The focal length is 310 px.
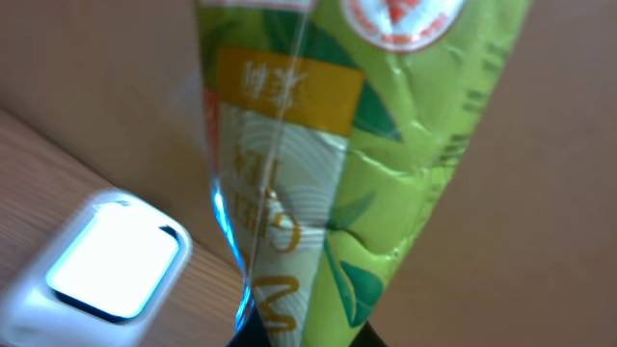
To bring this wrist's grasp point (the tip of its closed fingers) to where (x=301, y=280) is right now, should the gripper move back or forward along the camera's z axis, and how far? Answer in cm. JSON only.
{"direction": "back", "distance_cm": 3.2}

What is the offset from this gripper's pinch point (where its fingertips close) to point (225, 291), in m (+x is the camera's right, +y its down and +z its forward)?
(-0.098, 0.111, 0.287)

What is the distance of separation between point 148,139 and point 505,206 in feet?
1.130

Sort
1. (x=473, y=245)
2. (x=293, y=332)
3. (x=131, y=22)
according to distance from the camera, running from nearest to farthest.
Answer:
(x=293, y=332)
(x=131, y=22)
(x=473, y=245)

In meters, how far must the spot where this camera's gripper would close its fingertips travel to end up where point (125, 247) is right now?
0.222

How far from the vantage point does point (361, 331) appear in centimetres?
6.2

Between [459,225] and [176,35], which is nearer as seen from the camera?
[176,35]

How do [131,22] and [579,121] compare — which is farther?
[131,22]

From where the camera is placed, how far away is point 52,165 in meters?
0.324

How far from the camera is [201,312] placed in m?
0.350

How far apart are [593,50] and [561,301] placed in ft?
0.883

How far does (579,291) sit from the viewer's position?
318mm

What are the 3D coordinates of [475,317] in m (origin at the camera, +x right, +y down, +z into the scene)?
(0.205, 0.176, 0.374)

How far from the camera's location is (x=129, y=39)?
25.5 cm

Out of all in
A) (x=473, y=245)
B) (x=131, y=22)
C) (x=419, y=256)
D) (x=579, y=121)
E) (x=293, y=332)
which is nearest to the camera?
(x=293, y=332)

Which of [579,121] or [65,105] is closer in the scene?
[579,121]

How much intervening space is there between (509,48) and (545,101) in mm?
50

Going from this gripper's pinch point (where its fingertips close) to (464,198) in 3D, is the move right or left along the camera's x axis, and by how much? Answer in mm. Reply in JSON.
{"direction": "right", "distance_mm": 142}

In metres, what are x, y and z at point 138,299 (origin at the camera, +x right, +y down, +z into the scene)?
(-0.137, 0.104, 0.253)

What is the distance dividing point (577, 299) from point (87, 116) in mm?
542

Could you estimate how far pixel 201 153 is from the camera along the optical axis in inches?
12.22

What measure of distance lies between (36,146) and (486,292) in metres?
0.508

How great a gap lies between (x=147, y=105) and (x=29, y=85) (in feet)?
0.425

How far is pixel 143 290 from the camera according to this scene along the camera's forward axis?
0.257 m

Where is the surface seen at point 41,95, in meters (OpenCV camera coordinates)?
(-0.266, -0.077, 0.313)

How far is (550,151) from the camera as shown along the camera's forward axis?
24.0cm

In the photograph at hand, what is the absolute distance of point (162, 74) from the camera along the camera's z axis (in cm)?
26.8
